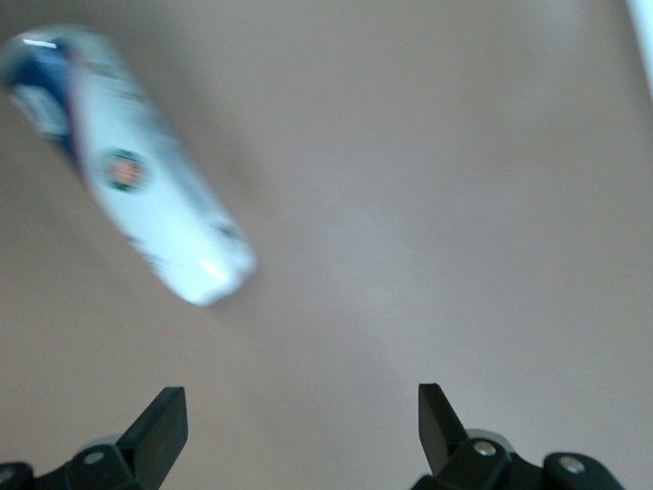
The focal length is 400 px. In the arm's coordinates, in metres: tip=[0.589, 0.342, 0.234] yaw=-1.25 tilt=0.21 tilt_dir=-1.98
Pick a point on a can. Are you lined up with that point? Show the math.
Can: pixel (133, 168)
Going straight down, the gripper lands at: (277, 249)
Gap right in the image ≈ -0.098 m
Gap up in the image ≈ 0.084 m
Image right, in the arm's axes = (cos(yaw), sin(yaw)) = (cos(-1.25), sin(-1.25)) = (0.315, -0.949)
Image up, in the arm's axes = (-sin(yaw), cos(yaw)) = (0.949, 0.315)
Move = gap right × image right + gap up × image up = -0.098 × (0.315, -0.949) + 0.084 × (0.949, 0.315) = (0.049, 0.119) m
New position = tip + move = (0.589, 0.342) + (0.049, 0.119) = (0.638, 0.461) m
Distance to move = √(0.049² + 0.119²) = 0.129 m
Lined up (within 0.02 m)? 0.129 ≥ 0.02, so no
